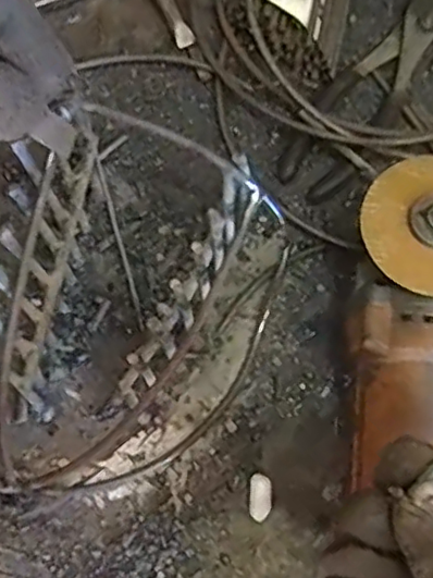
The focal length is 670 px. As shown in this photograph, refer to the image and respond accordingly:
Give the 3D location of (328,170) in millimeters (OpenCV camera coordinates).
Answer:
(73, -77, 438)

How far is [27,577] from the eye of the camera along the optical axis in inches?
13.90

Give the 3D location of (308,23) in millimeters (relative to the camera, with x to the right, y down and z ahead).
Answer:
(60, -174, 442)

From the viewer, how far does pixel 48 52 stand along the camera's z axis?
0.294 m

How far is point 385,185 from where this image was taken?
345mm

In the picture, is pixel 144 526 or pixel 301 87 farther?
pixel 301 87

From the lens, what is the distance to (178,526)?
0.368 meters

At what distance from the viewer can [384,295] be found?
347mm

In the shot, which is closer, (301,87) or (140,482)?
(140,482)

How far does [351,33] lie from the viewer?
47.2 centimetres

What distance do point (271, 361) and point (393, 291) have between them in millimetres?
92

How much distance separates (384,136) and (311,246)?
8.4 cm

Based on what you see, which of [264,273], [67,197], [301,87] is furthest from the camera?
[301,87]

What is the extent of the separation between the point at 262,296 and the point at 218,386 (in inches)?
2.47

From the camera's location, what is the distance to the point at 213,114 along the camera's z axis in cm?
45.2

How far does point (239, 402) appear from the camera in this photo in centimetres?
39.4

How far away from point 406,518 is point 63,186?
0.797 ft

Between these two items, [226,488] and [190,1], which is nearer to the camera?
[226,488]

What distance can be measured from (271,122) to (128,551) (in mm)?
283

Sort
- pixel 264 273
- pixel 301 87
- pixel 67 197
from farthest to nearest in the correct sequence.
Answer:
pixel 301 87, pixel 264 273, pixel 67 197

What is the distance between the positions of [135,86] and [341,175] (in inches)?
6.00

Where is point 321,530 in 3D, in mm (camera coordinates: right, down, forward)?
(59, 136, 372)

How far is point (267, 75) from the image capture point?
1.528 ft
